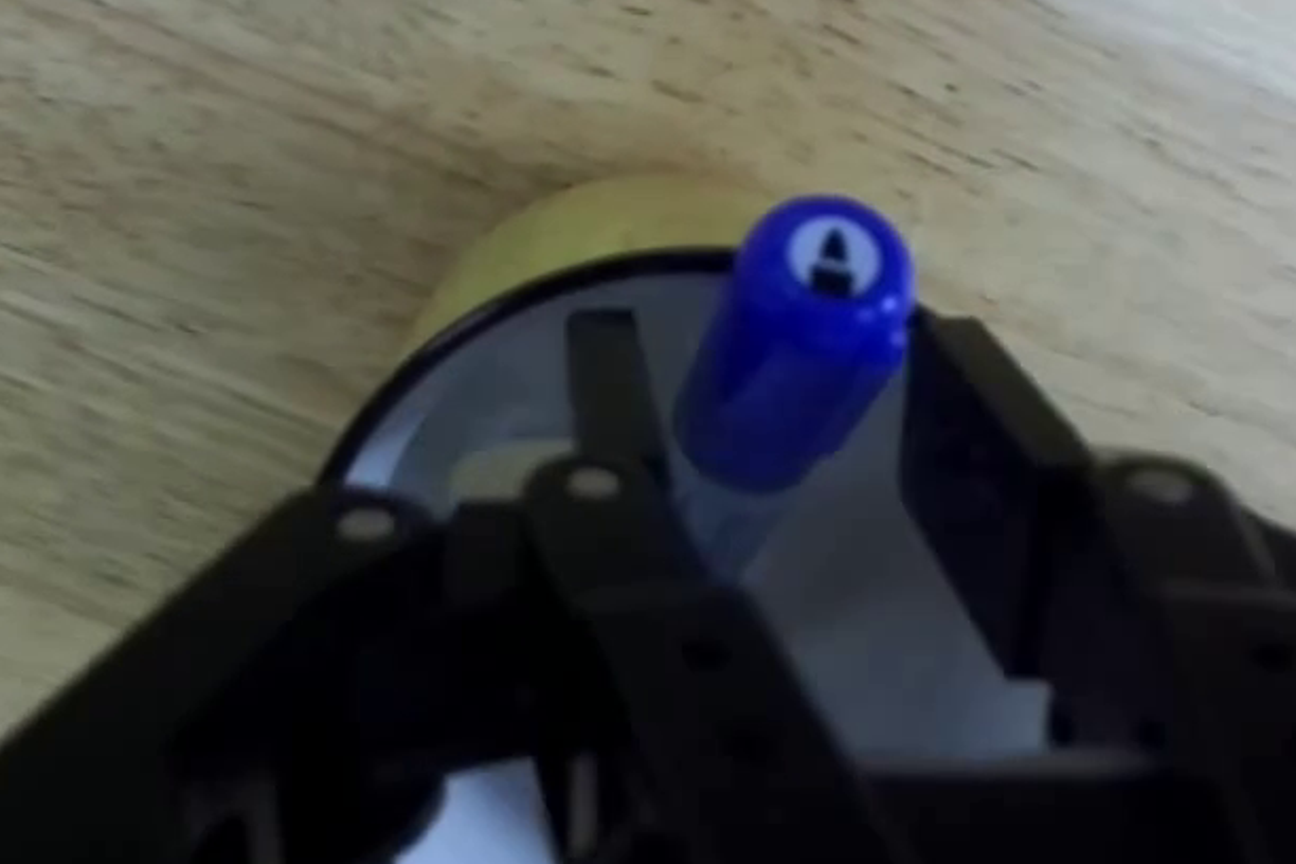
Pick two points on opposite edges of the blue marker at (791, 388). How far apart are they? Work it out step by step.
Real size ≈ 1.7 cm
Opposite edges: (700, 351), (861, 417)
Apparent size = sqrt((861 - 700)^2 + (417 - 351)^2) = 174 px
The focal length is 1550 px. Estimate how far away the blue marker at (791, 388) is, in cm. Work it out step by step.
Distance = focal length * real size / apparent size = 1550 * 1.7 / 174 = 15.1 cm
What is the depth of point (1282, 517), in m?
0.263
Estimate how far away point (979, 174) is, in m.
0.252
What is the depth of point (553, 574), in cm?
11.4
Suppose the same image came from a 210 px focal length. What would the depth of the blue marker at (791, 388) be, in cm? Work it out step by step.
Distance = focal length * real size / apparent size = 210 * 1.7 / 174 = 2.1 cm
